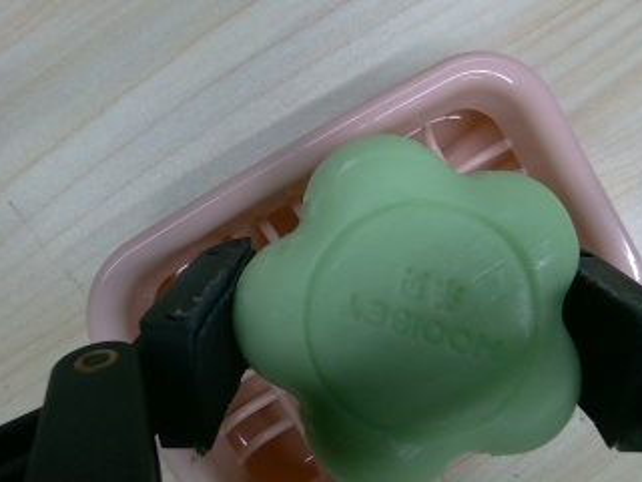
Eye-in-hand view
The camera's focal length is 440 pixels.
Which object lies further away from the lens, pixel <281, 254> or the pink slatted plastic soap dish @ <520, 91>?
pink slatted plastic soap dish @ <520, 91>

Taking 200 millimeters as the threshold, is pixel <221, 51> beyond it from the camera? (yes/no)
no

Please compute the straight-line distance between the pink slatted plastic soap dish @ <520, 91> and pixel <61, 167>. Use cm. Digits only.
13

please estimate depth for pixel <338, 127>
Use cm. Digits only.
10

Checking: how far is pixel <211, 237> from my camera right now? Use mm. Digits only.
99

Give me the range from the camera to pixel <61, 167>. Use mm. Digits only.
133

